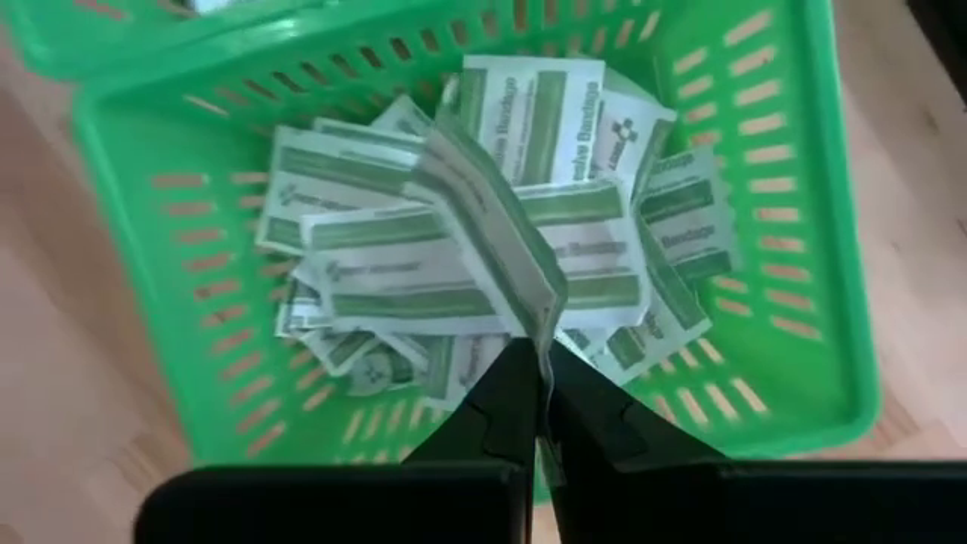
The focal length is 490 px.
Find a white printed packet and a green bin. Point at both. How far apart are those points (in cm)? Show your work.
White printed packet: pixel (529, 95), depth ≈ 11.2 cm
Green bin: pixel (766, 387), depth ≈ 11.7 cm
Gap across the image ≈ 8.9 cm
Depth gap = 11.7 - 11.2 = 0.5 cm
Total distance = sqrt(gap across the image^2 + depth gap^2) = sqrt(8.9^2 + 0.5^2) = 8.9 cm
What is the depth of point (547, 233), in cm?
11.5
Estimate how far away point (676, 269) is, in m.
0.132
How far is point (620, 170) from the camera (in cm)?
11.4
